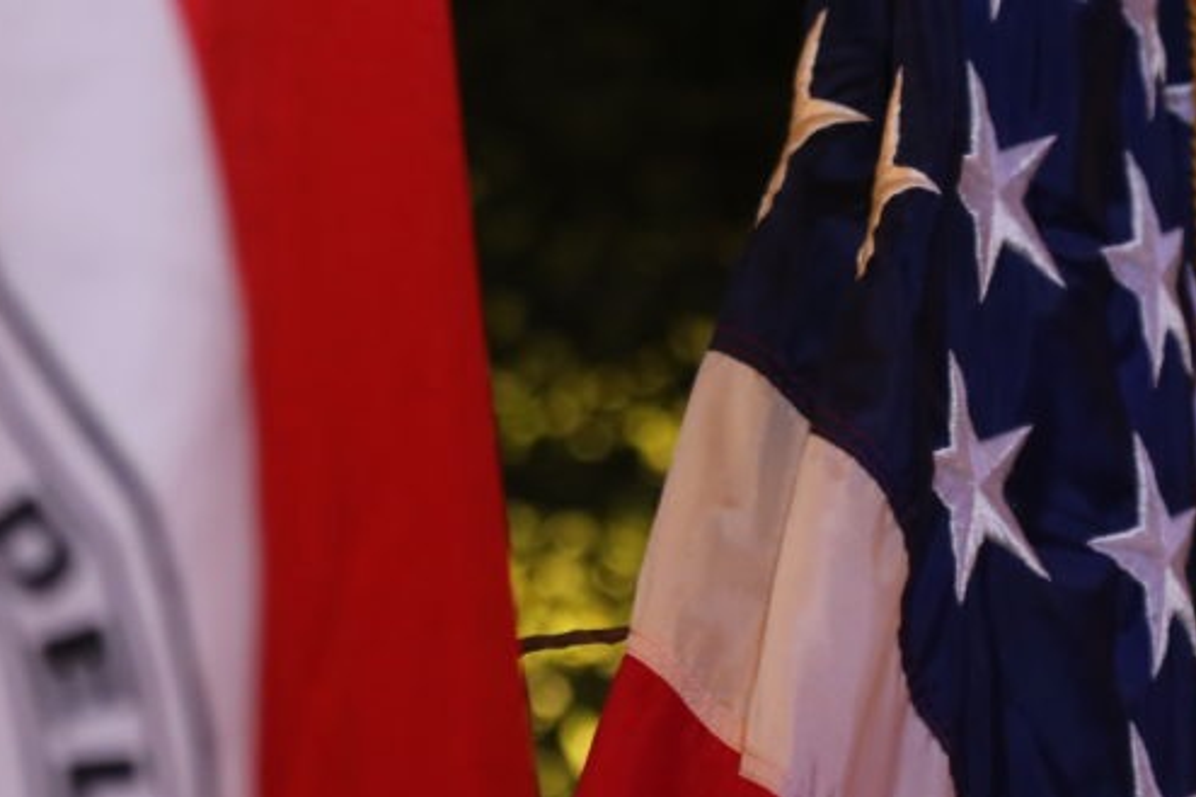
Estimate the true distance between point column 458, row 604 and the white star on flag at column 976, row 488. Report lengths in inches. 11.0 in
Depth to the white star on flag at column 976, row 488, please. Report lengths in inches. 36.4 in
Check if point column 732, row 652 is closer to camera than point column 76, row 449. no
